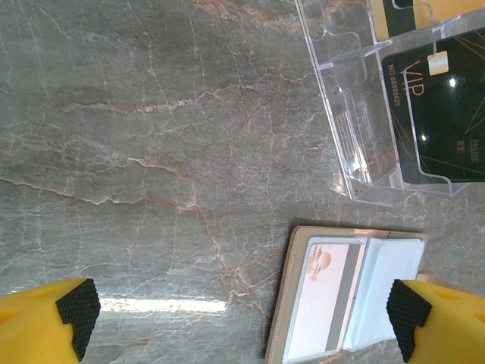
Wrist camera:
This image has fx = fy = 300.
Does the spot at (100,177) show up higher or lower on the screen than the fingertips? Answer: higher
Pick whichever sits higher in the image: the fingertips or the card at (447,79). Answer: the card at (447,79)
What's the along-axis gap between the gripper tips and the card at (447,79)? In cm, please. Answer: 10.0 cm
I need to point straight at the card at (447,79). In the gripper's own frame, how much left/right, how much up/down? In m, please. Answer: 0.109 m to the right, 0.053 m up
